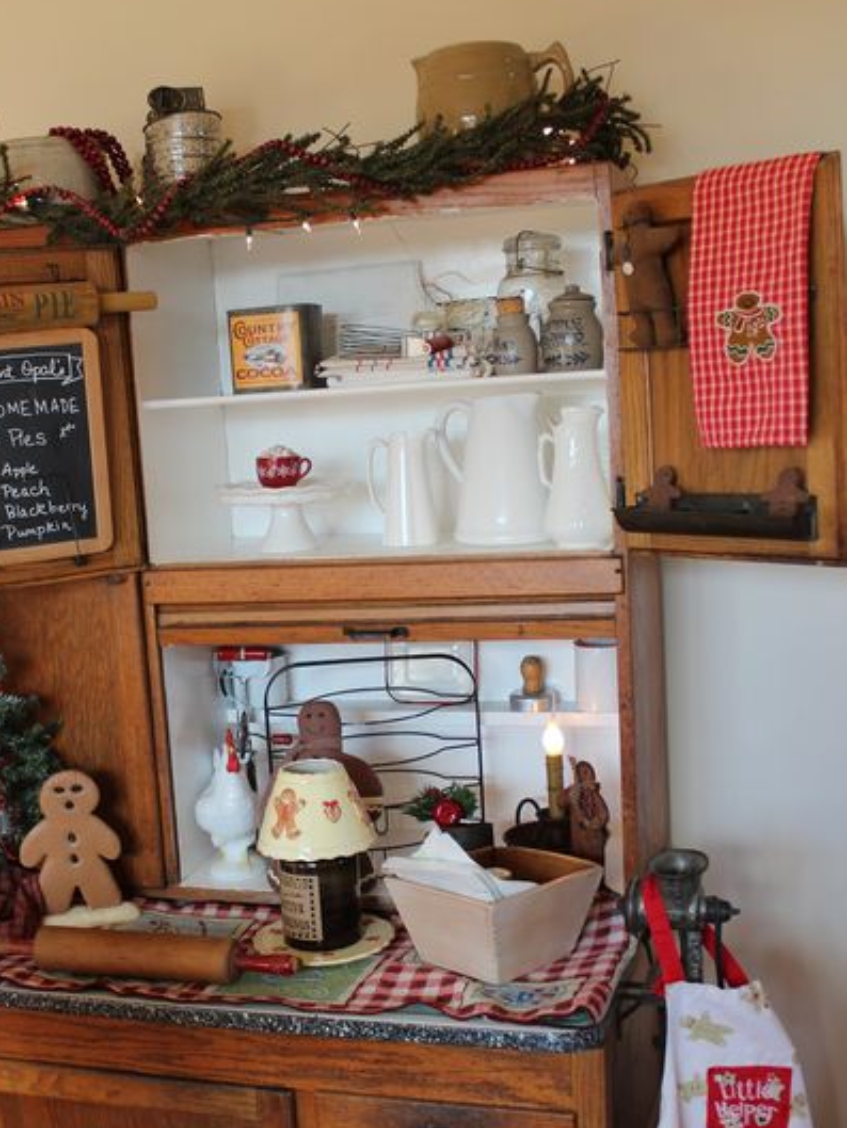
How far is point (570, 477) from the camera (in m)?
1.951
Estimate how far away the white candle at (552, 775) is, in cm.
199.5
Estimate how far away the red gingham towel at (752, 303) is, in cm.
164.6
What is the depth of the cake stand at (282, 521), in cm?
210.7
